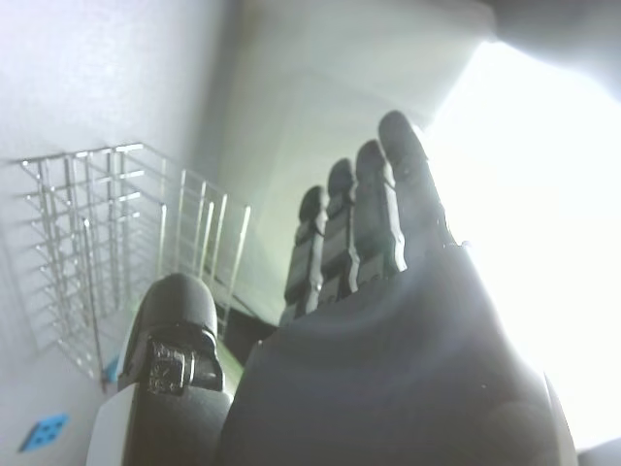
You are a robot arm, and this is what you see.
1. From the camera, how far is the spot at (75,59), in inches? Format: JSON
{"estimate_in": 9.6}
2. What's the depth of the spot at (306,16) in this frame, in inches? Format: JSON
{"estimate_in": 14.9}
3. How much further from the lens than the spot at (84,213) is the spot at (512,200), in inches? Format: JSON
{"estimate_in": 4.2}
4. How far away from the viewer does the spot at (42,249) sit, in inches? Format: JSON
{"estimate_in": 12.1}
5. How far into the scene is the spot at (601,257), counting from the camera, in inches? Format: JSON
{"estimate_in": 16.7}
